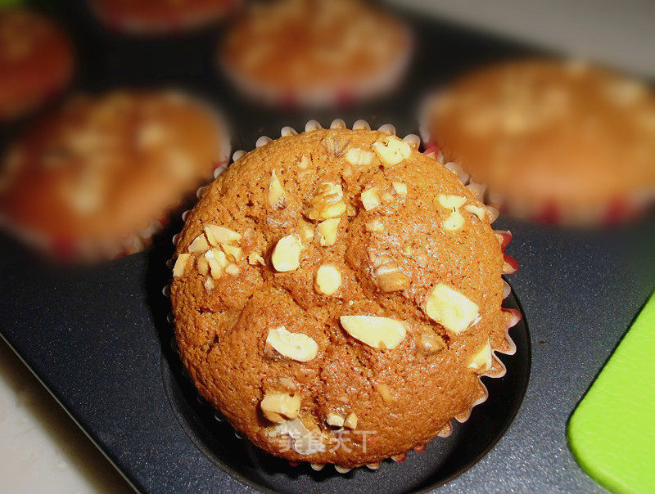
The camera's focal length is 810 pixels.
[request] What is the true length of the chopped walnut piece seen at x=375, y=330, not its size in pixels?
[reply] Approx. 13 millimetres.
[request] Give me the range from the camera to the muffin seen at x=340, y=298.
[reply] Approx. 156 millimetres.
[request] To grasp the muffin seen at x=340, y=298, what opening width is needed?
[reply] Approx. 66 millimetres.
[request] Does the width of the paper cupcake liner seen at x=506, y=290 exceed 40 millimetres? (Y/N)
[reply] Y.
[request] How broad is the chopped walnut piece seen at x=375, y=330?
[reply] Approx. 6 millimetres.
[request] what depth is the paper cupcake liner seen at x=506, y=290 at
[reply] Approx. 183 millimetres.
